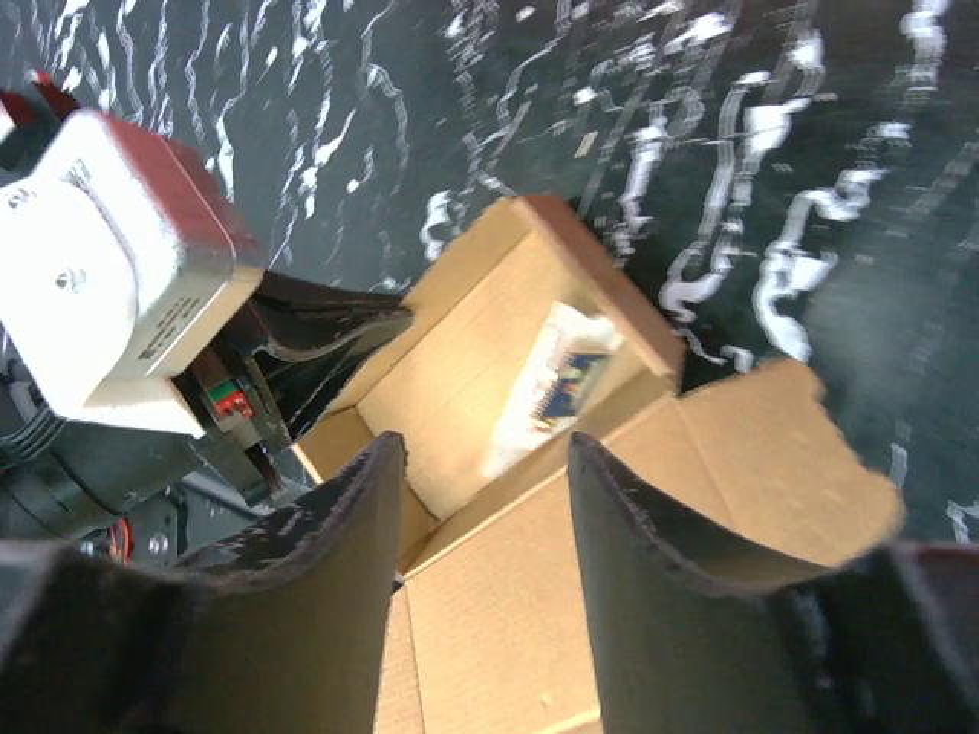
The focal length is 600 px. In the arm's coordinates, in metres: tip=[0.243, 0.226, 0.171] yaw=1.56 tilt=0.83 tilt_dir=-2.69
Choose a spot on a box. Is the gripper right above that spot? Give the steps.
Box: pixel (487, 653)
Where the gripper would land: (633, 369)
Offset right in the picture ≈ -0.040 m
Offset up in the picture ≈ -0.113 m
Picture right, in the arm's axes = (cos(yaw), sin(yaw)) = (cos(1.56), sin(1.56)) = (0.011, 1.000)
Picture up, in the arm's axes = (-sin(yaw), cos(yaw)) = (-1.000, 0.011)
Move = offset right · picture right + offset up · picture up = -0.040 · (0.011, 1.000) + (-0.113) · (-1.000, 0.011) = (0.113, -0.041) m
New position = tip + move = (0.243, 0.226) + (0.113, -0.041) = (0.356, 0.185) m
Distance to move = √(0.113² + (-0.041)²) = 0.120 m
Lined up (within 0.02 m)? 0.120 ≥ 0.02, so no
